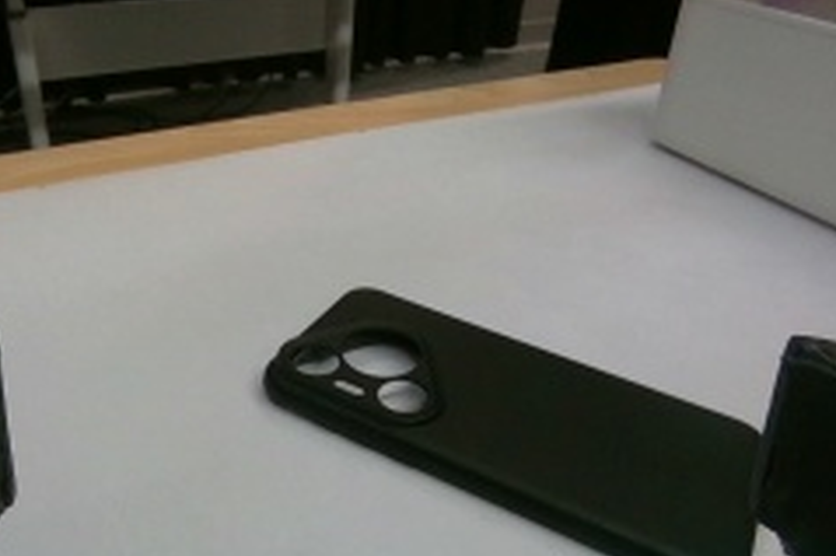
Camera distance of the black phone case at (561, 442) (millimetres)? 250
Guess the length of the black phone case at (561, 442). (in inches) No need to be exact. 6
